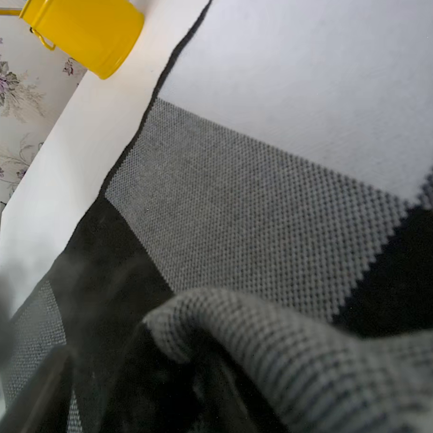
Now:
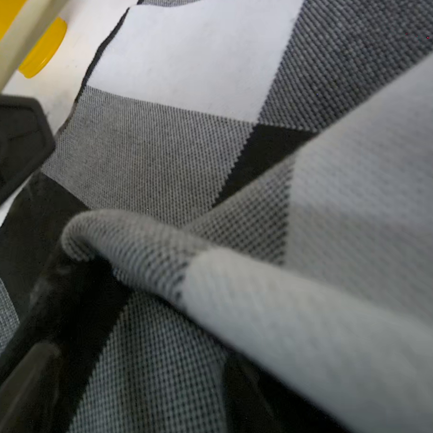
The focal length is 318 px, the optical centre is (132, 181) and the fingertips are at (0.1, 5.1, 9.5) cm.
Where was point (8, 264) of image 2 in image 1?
[64, 307]
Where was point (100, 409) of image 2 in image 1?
out of view
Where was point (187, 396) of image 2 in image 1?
out of view
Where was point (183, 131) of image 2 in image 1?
[282, 186]
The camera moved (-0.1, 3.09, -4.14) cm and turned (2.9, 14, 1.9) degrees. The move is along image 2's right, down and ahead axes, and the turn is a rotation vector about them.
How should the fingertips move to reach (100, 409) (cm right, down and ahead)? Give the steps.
Same point in image 1: out of view, so can't triangulate
Depth by eye ≈ 10.9 cm
Right of the camera ≈ -1.1 cm
Down from the camera ≈ 7.3 cm
From the fingertips = (right, down, depth) - fingertips = (-1.1, 7.3, 10.9) - (0.1, 5.1, 9.5) = (-1.2, 2.2, 1.4) cm
Between the fingers? no
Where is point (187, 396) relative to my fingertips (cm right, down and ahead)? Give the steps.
Same point in image 1: out of view, so can't triangulate
Depth by eye ≈ 9.6 cm
Right of the camera ≈ 1.7 cm
Down from the camera ≈ 6.0 cm
From the fingertips = (right, down, depth) - fingertips = (1.7, 6.0, 9.6) - (0.1, 5.1, 9.5) = (1.6, 0.9, 0.1) cm
Between the fingers? yes
